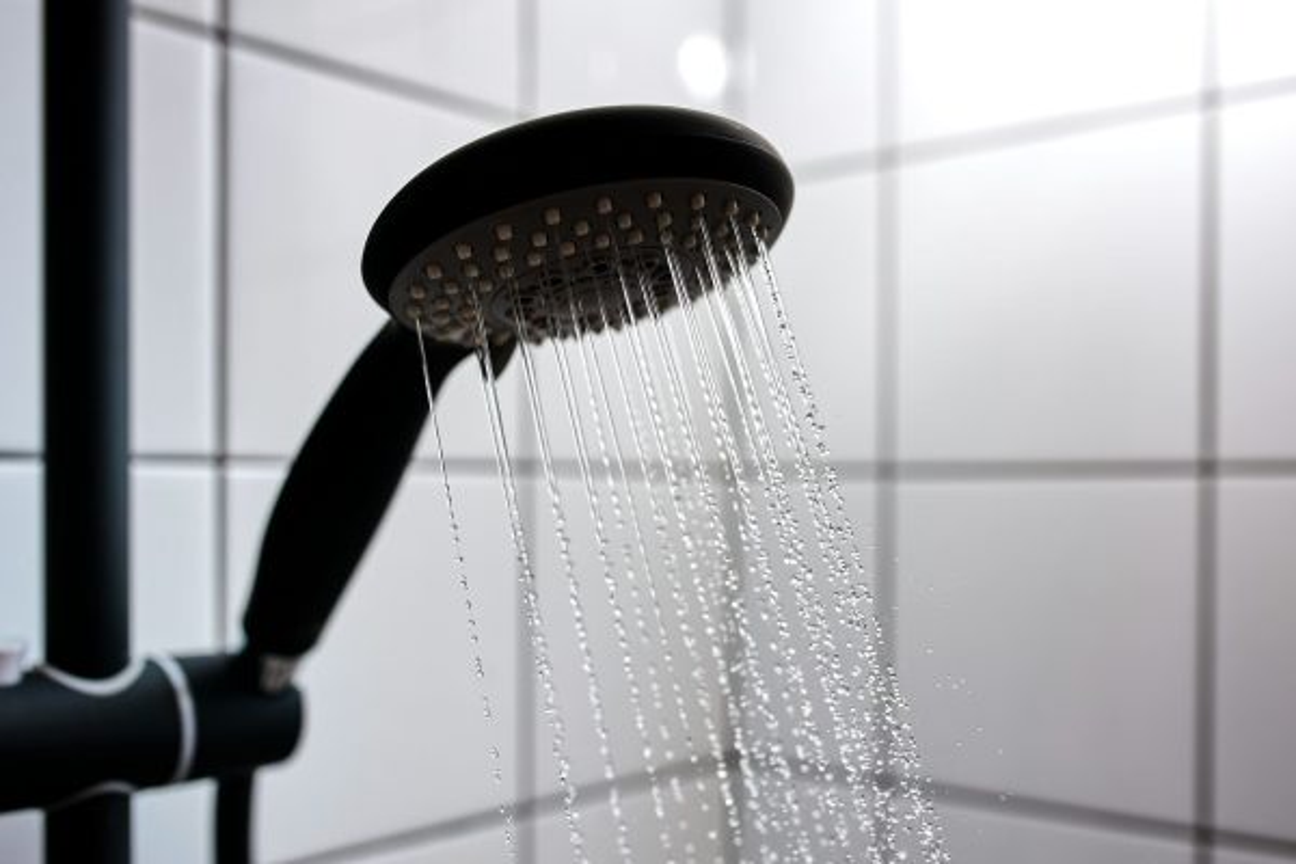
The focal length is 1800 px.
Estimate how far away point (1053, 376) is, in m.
0.76
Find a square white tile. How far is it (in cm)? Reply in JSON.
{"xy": [173, 243], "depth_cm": 63.6}
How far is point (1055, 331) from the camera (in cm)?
76.3
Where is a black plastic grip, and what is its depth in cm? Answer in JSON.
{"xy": [340, 491], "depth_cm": 52.0}
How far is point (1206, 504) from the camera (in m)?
0.72
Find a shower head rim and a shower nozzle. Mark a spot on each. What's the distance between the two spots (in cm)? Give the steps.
Shower head rim: pixel (569, 171), depth: about 42.7 cm
Shower nozzle: pixel (495, 294), depth: about 45.7 cm
Gap in the image plane: about 3.4 cm
Depth gap = 45.7 - 42.7 = 3.0 cm
Total distance = sqrt(gap in the image plane^2 + depth gap^2) = sqrt(3.4^2 + 3.0^2) = 4.5 cm
